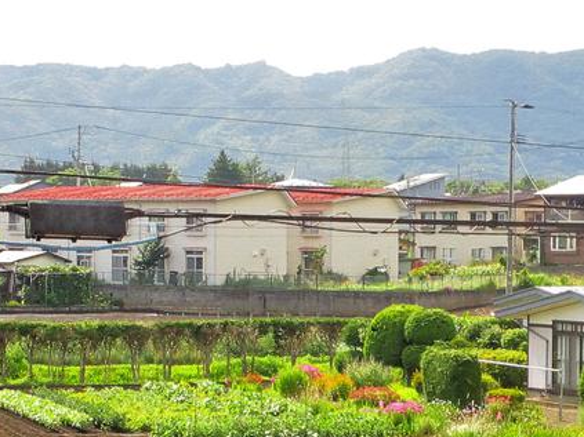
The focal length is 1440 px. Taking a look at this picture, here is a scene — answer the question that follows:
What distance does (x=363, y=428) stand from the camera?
26.1m

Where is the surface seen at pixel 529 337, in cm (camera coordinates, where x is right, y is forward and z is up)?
(596, 3577, -298)

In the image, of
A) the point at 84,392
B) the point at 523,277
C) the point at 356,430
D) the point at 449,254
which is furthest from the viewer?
the point at 449,254

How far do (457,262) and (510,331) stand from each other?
35.2 m

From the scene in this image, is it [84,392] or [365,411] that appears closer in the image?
[365,411]

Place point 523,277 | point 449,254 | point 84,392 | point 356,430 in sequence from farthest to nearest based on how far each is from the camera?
point 449,254 > point 523,277 > point 84,392 > point 356,430

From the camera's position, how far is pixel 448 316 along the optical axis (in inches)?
1418

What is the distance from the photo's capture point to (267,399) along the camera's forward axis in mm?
30224

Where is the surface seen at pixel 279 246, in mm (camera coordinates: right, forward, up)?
(-514, 60437, -1165)

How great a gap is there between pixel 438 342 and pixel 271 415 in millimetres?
8106

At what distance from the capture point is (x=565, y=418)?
30317mm

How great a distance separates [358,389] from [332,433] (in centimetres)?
630

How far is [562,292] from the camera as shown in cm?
3384

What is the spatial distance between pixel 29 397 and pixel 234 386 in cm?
499

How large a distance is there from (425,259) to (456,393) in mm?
46303

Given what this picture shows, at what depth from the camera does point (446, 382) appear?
30.5 m

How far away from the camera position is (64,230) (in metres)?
11.8

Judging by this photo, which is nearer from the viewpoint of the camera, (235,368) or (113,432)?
(113,432)

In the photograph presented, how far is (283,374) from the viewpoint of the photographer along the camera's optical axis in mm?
32579

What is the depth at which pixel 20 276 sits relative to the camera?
5933 centimetres

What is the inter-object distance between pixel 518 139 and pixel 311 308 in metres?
17.1

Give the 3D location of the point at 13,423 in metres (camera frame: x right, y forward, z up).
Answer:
(-5.62, 29.17, -4.15)
